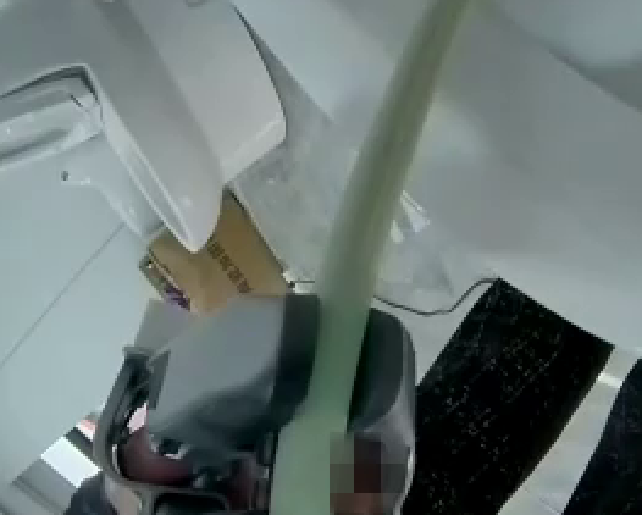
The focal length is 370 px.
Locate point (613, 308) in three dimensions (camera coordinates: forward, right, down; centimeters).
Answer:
(10.9, 10.1, 1.3)

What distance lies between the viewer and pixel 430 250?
901mm

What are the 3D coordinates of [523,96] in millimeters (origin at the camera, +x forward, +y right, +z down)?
(130, 75, -63)

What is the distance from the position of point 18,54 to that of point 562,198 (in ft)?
3.191

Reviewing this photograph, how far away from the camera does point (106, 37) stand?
718mm

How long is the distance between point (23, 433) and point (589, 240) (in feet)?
11.384

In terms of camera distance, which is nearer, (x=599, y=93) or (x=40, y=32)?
(x=599, y=93)

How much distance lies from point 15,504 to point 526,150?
12.907 feet

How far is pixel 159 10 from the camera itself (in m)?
0.805

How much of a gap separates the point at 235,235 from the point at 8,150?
106.5cm

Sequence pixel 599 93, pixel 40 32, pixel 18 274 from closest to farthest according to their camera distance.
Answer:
pixel 599 93
pixel 40 32
pixel 18 274

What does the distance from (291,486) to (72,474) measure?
3.834 m

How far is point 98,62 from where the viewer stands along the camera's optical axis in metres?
0.714

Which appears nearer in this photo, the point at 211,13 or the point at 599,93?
the point at 599,93

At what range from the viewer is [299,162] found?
1.143 m

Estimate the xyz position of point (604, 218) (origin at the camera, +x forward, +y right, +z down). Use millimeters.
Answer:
(105, 90, -16)

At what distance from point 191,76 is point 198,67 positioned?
3.2cm

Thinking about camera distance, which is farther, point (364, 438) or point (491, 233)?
point (491, 233)

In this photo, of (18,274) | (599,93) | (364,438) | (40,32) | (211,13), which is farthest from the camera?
(18,274)

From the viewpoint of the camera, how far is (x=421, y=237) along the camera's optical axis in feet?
2.964

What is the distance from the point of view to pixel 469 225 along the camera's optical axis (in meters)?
0.145

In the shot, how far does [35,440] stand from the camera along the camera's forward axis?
7.304ft

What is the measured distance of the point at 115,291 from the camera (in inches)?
97.99
